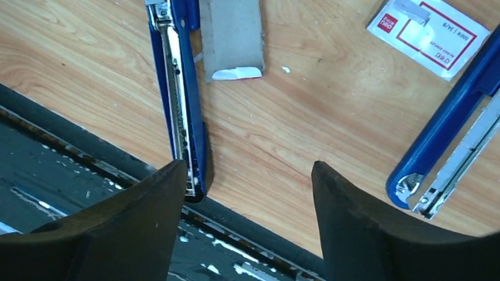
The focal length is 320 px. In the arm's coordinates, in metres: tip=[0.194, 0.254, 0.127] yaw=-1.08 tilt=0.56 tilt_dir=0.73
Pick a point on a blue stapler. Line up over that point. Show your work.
Blue stapler: at (493, 85)
Where the gripper would land: (275, 106)
Gap right in the image ~ 0.142 m
Gap up in the image ~ 0.027 m
Image right, in the arm's axes = (cos(yaw), sin(yaw)) = (cos(-1.08), sin(-1.08)) = (0.471, -0.882)
Image up, in the arm's axes = (-sin(yaw), cos(yaw)) = (0.882, 0.471)
Move = gap right * image right + gap up * image up = 0.142 * (0.471, -0.882) + 0.027 * (0.882, 0.471) = (0.091, -0.113) m
Target = tip + move = (0.194, 0.254) + (0.091, -0.113) = (0.285, 0.141) m
Length of the move = sqrt(0.091**2 + (-0.113)**2) = 0.145 m
Lined up before the move (within 0.02 m)? 0.145 >= 0.02, so no
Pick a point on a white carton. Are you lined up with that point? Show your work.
White carton: at (420, 25)
Where the gripper would land: (275, 106)
Gap right in the image ~ 0.096 m
Gap up in the image ~ 0.063 m
Image right, in the arm's axes = (cos(yaw), sin(yaw)) = (cos(-1.08), sin(-1.08)) = (0.471, -0.882)
Image up, in the arm's axes = (-sin(yaw), cos(yaw)) = (0.882, 0.471)
Move = gap right * image right + gap up * image up = 0.096 * (0.471, -0.882) + 0.063 * (0.882, 0.471) = (0.101, -0.055) m
Target = tip + move = (0.194, 0.254) + (0.101, -0.055) = (0.295, 0.199) m
Length of the move = sqrt(0.101**2 + (-0.055)**2) = 0.115 m
Lined up (within 0.02 m)? 0.115 >= 0.02, so no
